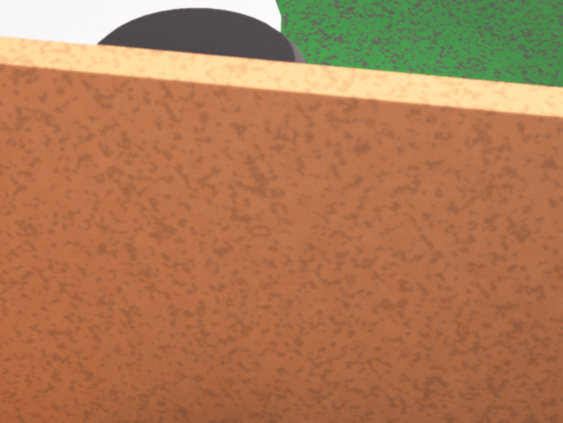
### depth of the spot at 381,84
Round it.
22 cm

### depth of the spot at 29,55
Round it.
22 cm

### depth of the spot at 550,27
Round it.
239 cm

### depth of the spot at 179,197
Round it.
24 cm

